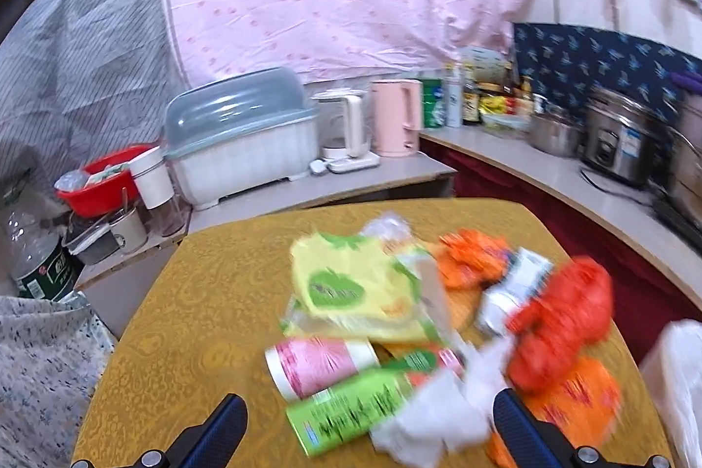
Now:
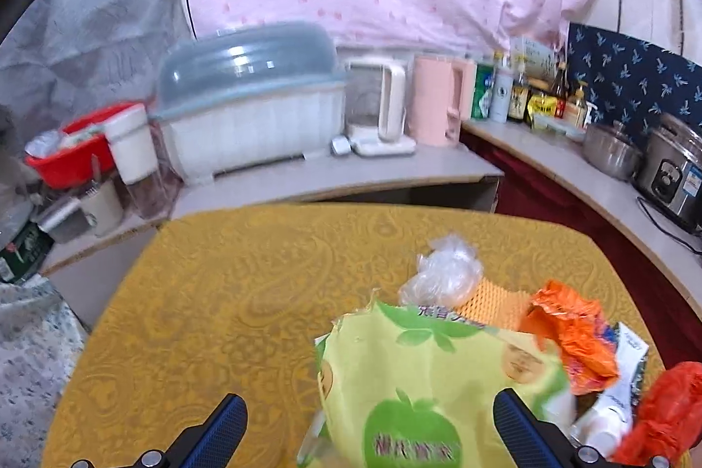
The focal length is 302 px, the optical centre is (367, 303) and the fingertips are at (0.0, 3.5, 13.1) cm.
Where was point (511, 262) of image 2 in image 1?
[444, 229]
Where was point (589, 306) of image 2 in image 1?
[496, 242]
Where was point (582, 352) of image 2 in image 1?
[469, 260]
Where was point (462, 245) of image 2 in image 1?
[392, 216]
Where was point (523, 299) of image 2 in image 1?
[441, 248]
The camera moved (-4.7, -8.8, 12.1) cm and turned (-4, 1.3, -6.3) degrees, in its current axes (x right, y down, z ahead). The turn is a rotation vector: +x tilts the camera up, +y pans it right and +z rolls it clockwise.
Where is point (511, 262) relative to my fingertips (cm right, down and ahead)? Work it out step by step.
Match in image 1: (444, 229)
Lens distortion: too large to triangulate
Depth by eye ≈ 32.3 cm
Right of the camera ≈ 16.8 cm
Down from the camera ≈ -4.8 cm
From the fingertips = (right, down, depth) - fingertips = (16.8, -4.8, 32.3) - (0.0, 3.5, 13.1) = (16.8, -8.3, 19.2) cm
Would closing now pinch that exact spot? no
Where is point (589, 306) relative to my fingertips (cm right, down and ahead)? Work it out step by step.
Match in image 1: (496, 242)
Lens distortion: too large to triangulate
Depth by eye ≈ 22.9 cm
Right of the camera ≈ 20.9 cm
Down from the camera ≈ 0.2 cm
From the fingertips = (right, down, depth) - fingertips = (20.9, 0.2, 22.9) - (0.0, 3.5, 13.1) = (20.9, -3.3, 9.8) cm
Would closing now pinch that exact spot? no
